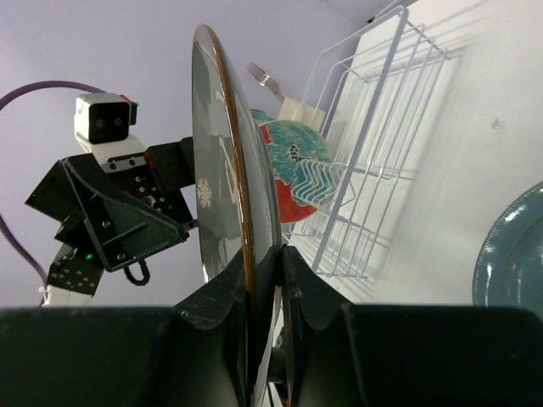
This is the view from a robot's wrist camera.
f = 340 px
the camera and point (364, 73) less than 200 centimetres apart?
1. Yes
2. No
1
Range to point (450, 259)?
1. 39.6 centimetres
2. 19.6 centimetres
1
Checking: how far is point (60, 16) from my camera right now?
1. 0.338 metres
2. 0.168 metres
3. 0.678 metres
3
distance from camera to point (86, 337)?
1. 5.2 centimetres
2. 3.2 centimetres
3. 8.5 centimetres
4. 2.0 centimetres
2
